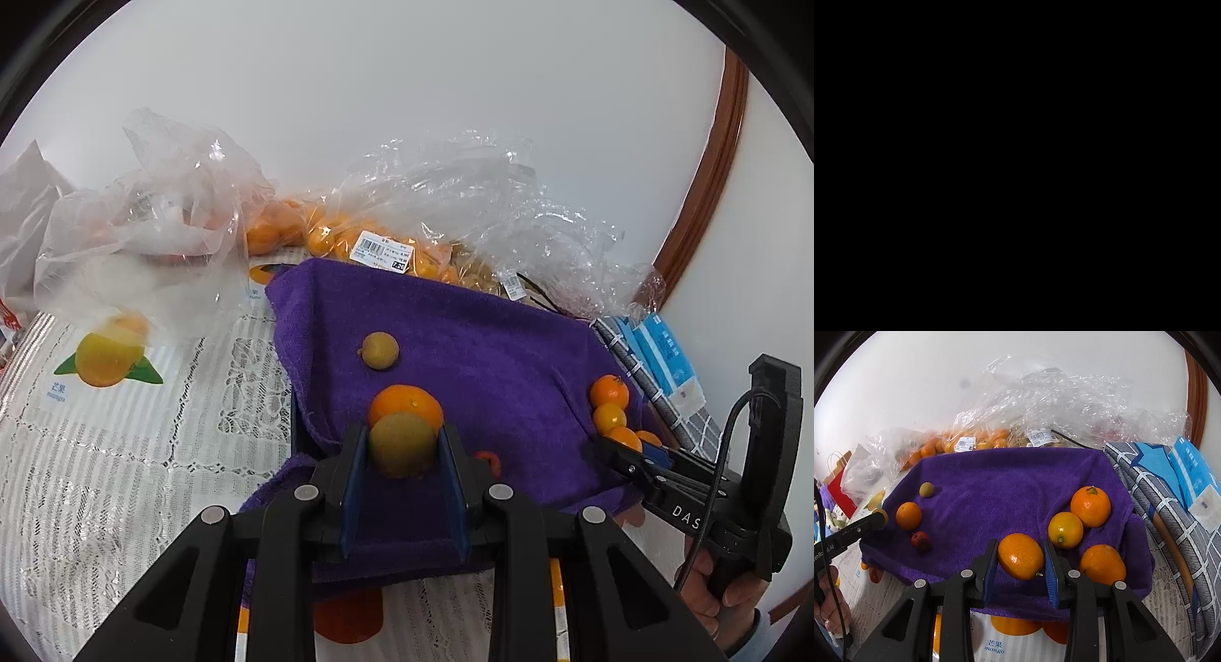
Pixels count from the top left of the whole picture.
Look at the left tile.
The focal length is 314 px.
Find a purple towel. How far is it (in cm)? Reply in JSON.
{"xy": [457, 347], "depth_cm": 26.3}
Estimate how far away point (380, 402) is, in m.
0.16
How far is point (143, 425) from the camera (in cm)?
12.1
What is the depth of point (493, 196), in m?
0.36
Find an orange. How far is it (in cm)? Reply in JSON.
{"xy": [407, 402], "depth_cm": 15.7}
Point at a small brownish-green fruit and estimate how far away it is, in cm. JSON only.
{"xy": [403, 444], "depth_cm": 11.1}
